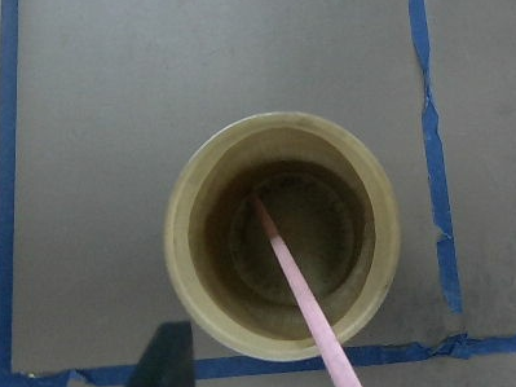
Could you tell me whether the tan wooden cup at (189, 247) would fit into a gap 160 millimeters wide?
yes
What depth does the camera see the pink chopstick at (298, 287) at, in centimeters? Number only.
22.3
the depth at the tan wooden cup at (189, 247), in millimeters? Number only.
213
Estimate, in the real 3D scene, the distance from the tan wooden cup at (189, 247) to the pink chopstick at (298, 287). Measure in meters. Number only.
0.043
